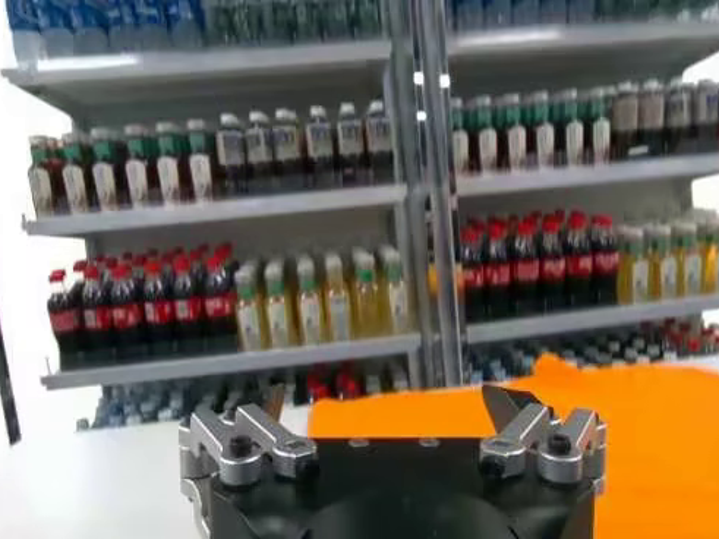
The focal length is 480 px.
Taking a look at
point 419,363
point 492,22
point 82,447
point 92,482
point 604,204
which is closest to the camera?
point 92,482

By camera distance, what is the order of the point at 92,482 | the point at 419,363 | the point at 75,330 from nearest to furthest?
the point at 92,482, the point at 75,330, the point at 419,363

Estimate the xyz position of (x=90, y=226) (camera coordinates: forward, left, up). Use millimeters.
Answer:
(1095, 617, 99)

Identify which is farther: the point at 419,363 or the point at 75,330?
the point at 419,363

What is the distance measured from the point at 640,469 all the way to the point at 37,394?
1933 millimetres

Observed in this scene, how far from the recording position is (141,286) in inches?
44.62

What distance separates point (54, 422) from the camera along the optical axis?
5.653ft

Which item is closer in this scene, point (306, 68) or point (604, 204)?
point (306, 68)

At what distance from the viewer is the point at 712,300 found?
48.02 inches

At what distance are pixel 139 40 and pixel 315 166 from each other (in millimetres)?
535

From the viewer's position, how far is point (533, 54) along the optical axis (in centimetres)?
127.8

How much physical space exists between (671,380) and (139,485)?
626 mm

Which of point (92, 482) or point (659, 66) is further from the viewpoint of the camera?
point (659, 66)

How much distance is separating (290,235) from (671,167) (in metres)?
1.025

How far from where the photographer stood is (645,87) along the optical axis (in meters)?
1.227

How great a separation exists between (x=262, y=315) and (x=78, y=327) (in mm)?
426

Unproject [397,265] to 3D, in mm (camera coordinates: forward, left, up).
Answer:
(1167, -91, 9)

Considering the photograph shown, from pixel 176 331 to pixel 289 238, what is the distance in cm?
46.3

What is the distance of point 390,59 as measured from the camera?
119.5 cm

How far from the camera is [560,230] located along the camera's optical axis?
1232 mm

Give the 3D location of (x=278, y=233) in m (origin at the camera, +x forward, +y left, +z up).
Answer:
(1.457, 0.243, 0.108)

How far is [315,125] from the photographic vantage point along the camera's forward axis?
1142 millimetres

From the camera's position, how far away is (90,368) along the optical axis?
1105mm
